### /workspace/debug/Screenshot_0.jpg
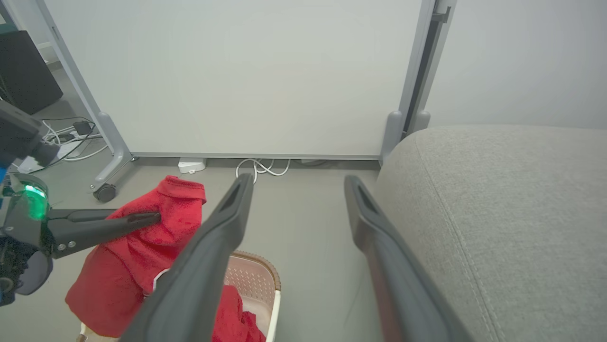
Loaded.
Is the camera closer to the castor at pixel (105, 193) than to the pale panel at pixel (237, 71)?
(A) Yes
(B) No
(B)
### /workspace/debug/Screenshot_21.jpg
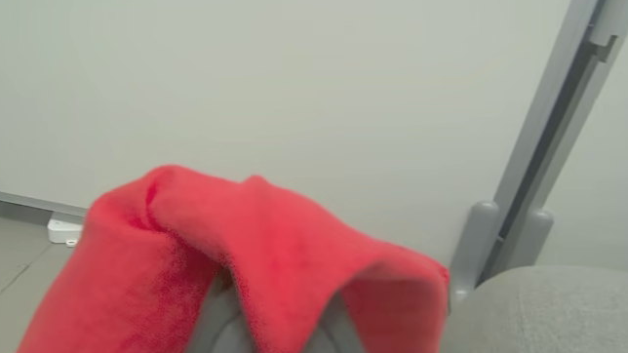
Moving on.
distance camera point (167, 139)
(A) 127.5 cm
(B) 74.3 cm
(B)
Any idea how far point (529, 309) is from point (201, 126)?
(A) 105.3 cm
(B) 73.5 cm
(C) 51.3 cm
(C)
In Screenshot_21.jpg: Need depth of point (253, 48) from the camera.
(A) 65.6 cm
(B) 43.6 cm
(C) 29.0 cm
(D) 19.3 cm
(A)
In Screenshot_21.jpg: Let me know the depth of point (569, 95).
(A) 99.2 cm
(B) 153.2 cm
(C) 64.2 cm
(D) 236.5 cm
(C)
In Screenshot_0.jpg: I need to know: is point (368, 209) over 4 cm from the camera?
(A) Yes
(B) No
(A)
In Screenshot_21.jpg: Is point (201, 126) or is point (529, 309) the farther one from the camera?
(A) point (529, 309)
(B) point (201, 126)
(B)
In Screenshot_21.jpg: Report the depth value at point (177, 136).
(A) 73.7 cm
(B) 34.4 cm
(A)
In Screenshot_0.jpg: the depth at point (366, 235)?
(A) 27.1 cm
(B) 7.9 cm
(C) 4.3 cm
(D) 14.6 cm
(B)
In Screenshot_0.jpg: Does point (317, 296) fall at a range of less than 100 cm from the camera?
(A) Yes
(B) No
(A)
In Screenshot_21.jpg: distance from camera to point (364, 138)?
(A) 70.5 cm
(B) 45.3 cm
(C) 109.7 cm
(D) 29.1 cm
(A)
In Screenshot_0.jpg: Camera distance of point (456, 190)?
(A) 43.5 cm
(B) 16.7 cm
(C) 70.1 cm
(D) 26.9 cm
(D)
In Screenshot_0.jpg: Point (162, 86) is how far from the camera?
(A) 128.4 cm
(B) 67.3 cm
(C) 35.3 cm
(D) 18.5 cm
(B)
